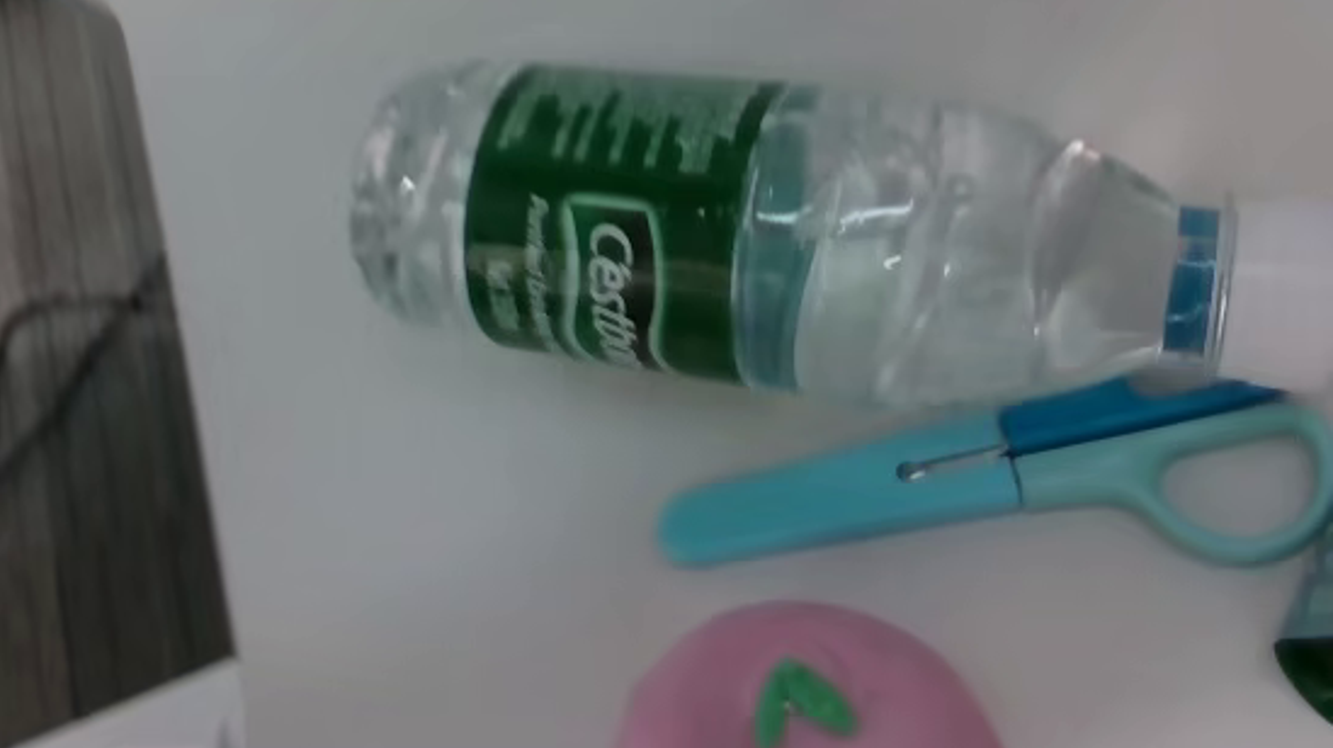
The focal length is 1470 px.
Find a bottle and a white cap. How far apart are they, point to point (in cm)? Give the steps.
Bottle: pixel (824, 241), depth: about 25.6 cm
White cap: pixel (1275, 343), depth: about 24.7 cm
Offset across the image: about 7.5 cm
Depth offset = 25.6 - 24.7 = 0.9 cm
Straight-line distance = sqrt(offset across the image^2 + depth offset^2) = sqrt(7.5^2 + 0.9^2) = 7.6 cm
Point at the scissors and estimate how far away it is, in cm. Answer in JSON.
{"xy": [1103, 443], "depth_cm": 27.0}
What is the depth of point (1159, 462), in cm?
26.7
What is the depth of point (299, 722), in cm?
29.7
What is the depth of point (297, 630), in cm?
30.6
